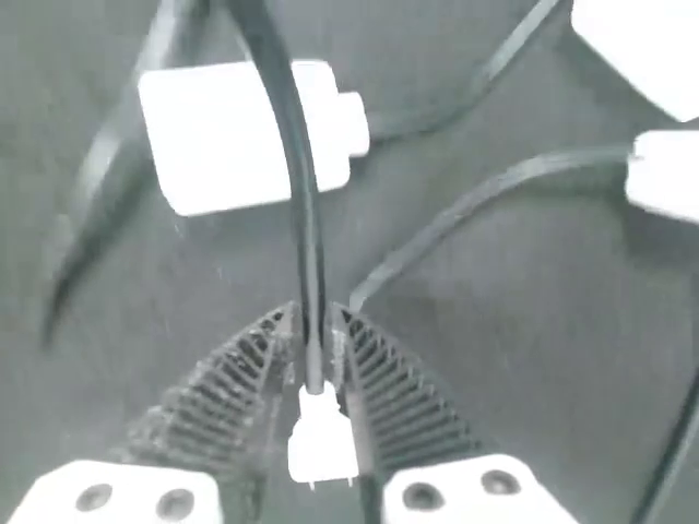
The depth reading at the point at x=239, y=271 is 6.1 inches.
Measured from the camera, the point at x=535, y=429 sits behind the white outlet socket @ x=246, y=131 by 2.1 inches.
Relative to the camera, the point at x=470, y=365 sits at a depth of 6.7 inches.
